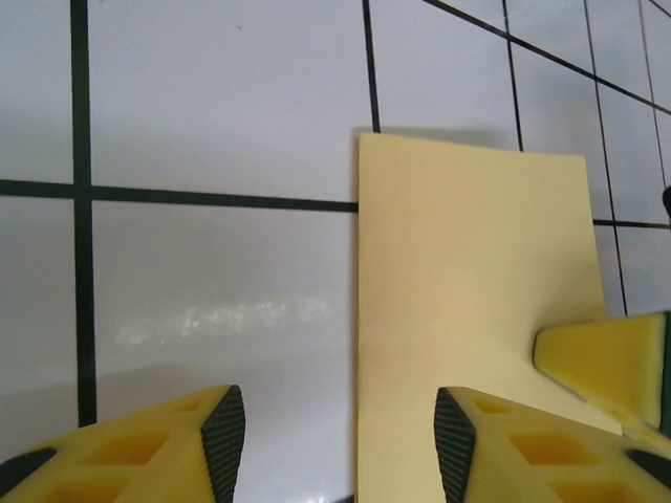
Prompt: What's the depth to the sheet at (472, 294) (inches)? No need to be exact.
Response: 7 inches.

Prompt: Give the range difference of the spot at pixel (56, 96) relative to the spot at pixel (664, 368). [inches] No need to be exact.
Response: -1 inch.

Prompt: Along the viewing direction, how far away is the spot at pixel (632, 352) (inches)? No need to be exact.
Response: 5 inches.

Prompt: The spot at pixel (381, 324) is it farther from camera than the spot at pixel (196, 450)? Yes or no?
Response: Yes.

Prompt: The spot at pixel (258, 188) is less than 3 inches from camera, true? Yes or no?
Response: No.

